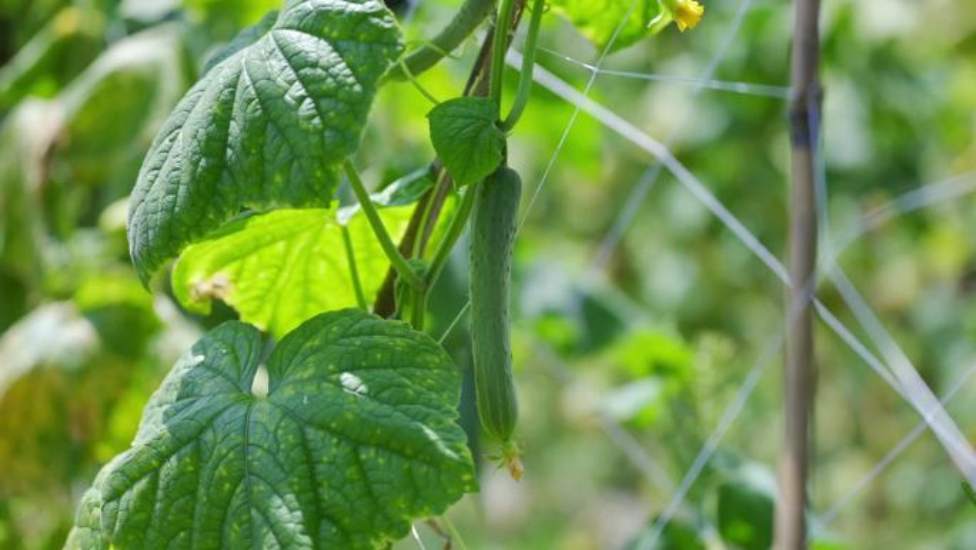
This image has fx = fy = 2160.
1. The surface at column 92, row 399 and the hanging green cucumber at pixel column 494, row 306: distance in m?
0.654 m.
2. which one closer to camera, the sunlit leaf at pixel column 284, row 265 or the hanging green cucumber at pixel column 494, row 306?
The hanging green cucumber.
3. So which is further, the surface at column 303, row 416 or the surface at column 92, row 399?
The surface at column 92, row 399.
